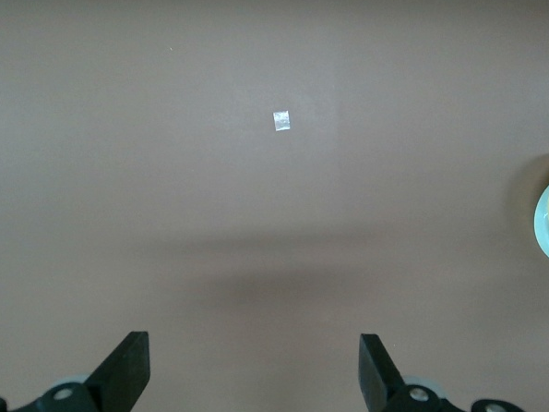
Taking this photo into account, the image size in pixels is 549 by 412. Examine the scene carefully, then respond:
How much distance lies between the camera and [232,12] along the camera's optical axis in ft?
1.846

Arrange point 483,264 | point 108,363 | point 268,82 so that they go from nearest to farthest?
point 108,363
point 268,82
point 483,264

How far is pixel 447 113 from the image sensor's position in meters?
0.583

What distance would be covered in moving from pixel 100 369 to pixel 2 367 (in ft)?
2.317

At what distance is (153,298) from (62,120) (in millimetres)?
332

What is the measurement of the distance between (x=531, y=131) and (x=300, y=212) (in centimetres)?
40.9

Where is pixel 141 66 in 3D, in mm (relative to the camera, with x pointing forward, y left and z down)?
(572, 213, -223)

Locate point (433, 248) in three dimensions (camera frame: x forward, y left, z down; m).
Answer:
(0.611, -0.274, 0.074)

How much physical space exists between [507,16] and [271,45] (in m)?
0.380

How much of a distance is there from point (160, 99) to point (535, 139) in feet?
2.052

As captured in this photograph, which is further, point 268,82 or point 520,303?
point 520,303

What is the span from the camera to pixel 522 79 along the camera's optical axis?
0.577 metres

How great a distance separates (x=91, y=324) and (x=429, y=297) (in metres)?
0.594

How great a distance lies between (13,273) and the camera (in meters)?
0.614

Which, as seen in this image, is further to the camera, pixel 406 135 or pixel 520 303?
pixel 520 303

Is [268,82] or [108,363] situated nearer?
[108,363]

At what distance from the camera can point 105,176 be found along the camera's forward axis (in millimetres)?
594

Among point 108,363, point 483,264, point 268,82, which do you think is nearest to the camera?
point 108,363

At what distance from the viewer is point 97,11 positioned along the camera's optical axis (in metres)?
0.561

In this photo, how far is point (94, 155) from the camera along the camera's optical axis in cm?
59.0

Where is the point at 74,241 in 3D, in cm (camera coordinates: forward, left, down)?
(60.8, 34.0, 6.0)

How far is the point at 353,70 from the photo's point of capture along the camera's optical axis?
0.574 meters

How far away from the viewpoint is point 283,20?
22.23 inches
